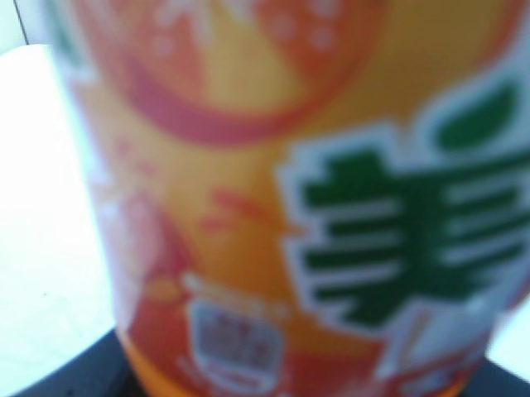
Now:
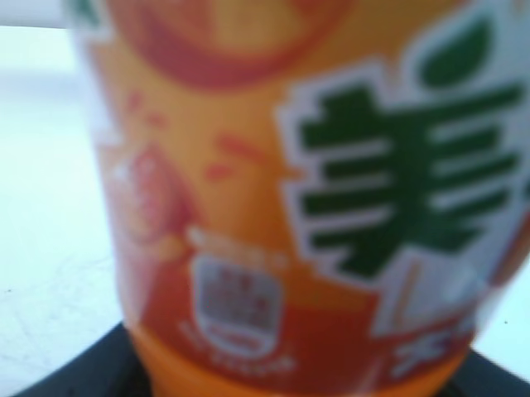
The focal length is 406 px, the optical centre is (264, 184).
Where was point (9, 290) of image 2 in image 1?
[65, 299]
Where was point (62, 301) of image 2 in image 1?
[109, 308]
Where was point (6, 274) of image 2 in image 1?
[62, 284]
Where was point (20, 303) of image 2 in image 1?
[75, 310]
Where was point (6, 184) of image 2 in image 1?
[57, 203]
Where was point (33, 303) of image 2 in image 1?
[85, 310]
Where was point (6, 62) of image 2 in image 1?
[49, 85]
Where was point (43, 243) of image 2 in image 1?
[91, 257]
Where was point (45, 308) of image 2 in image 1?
[96, 315]
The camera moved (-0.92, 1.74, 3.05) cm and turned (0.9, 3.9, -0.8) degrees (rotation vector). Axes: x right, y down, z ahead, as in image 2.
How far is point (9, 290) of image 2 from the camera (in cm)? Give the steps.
Same point in image 1: (65, 299)
Lens distortion: small
Without the rotation = (65, 299) rotated by (-0.9, -3.9, 0.8) degrees = (27, 307)
Shift in x = 27 - 9 = 18 px
Pixels from centre = 27 - 264 = -237 px
Depth = (focal length × move right - pixels from centre × move ahead) / shift = (406 × (-0.92) - (-237) × 3.05) / 18 = (-373.52 - (-722.85)) / 18 = 349.33 / 18 = 19.4 cm
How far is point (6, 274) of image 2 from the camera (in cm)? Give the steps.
Same point in image 1: (62, 284)
Lens distortion: small
Without the rotation = (62, 284) rotated by (-0.9, -3.9, 0.8) degrees = (24, 292)
Shift in x = 24 - 6 = 18 px
Pixels from centre = 24 - 264 = -240 px
Depth = (focal length × move right - pixels from centre × move ahead) / shift = (406 × (-0.92) - (-240) × 3.05) / 18 = (-373.52 - (-732)) / 18 = 358.48 / 18 = 19.9 cm
